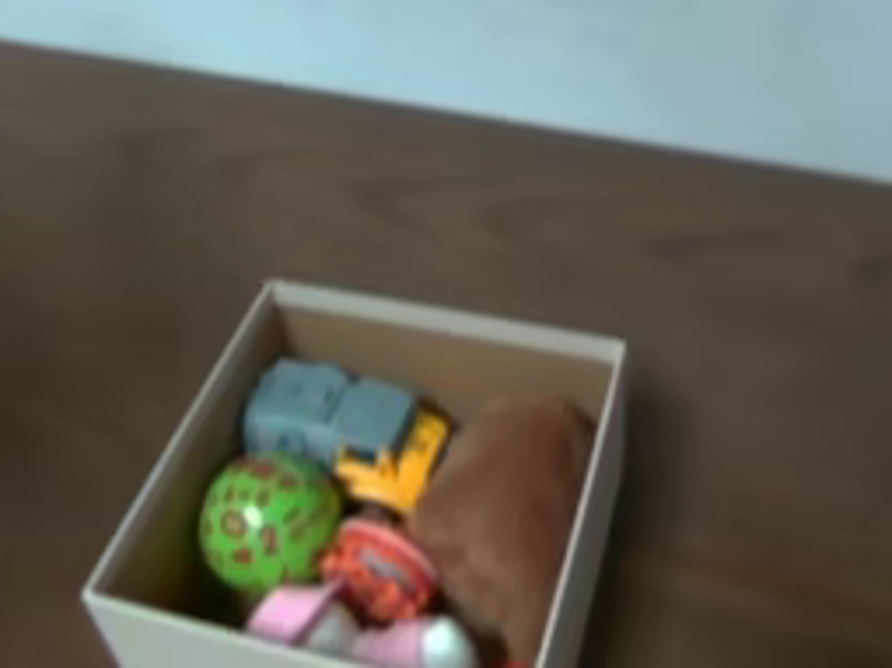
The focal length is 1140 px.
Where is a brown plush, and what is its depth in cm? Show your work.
Location: (494, 515)
Opposite edges: (465, 619), (524, 399)
Apparent size = √((524 − 465)² + (619 − 399)²) = 228 px
Actual size ≈ 10.2 cm
Distance from the camera = focal length × actual size ÷ apparent size = 1140 × 10.2 ÷ 228 = 51.0 cm
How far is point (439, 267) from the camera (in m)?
0.73
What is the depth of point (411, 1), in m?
0.80
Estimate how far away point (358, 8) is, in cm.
81.4
